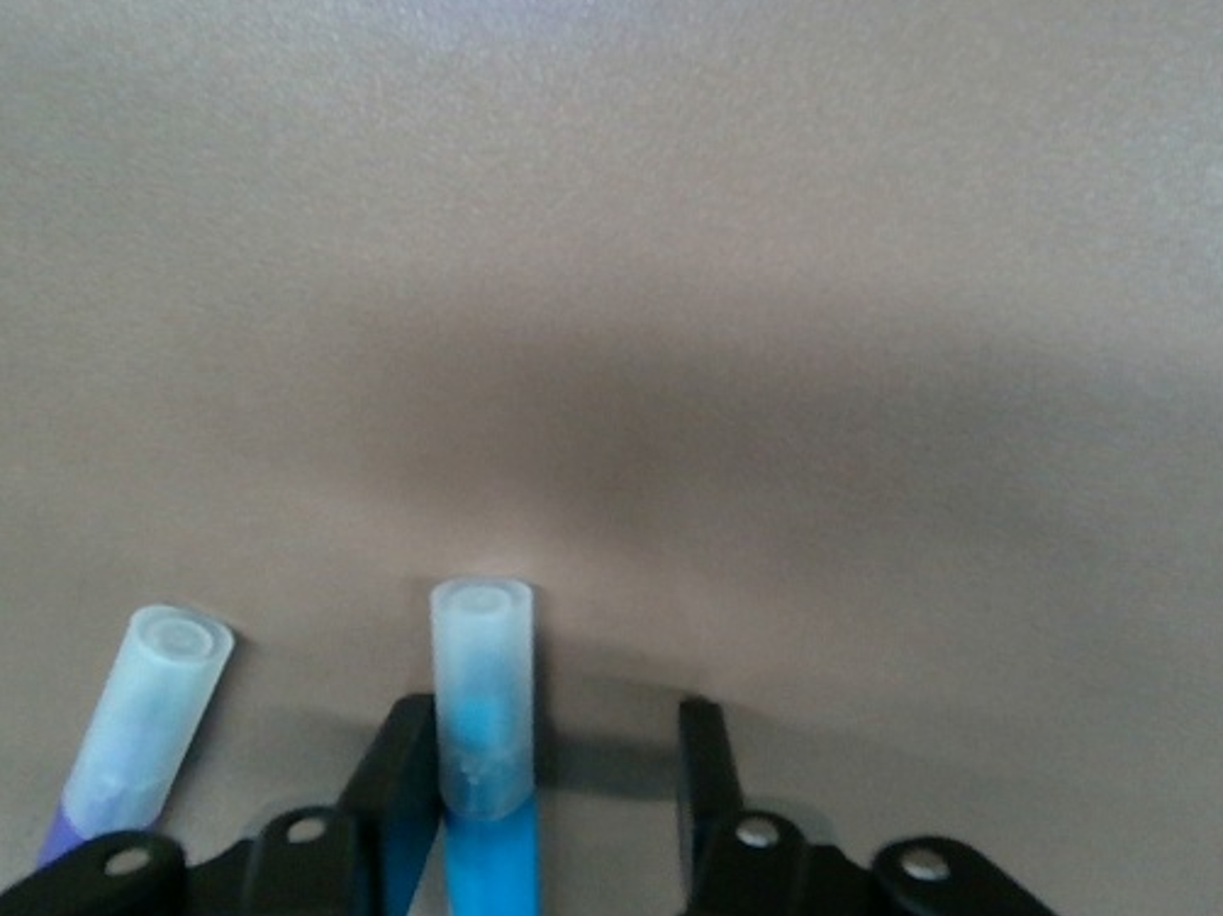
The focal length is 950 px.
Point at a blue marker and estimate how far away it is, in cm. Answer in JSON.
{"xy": [483, 617], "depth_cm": 13.9}
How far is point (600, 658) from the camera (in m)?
0.15
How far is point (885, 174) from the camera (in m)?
0.13
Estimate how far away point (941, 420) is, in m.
0.14
